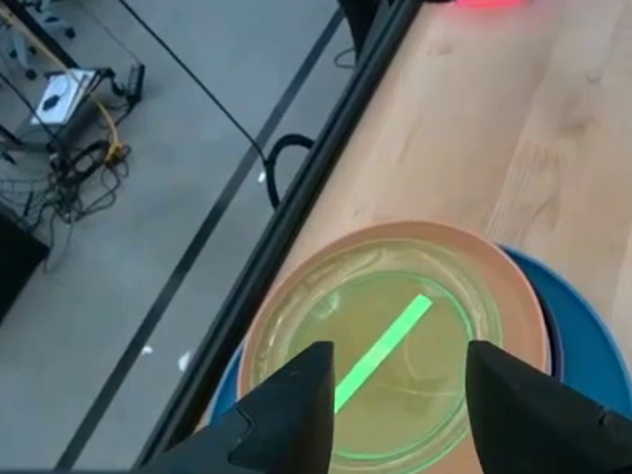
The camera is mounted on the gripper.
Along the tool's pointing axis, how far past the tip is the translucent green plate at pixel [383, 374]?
Still 0.180 m.
